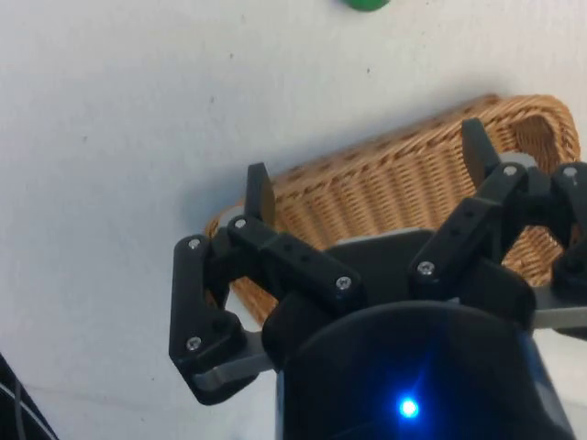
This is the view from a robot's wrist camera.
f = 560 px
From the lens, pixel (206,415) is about 28.4 inches away.
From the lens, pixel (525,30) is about 16.3 inches away.
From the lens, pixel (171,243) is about 21.2 inches away.
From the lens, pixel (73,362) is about 25.6 inches away.
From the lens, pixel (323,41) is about 16.5 inches away.
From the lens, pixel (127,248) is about 21.4 inches away.
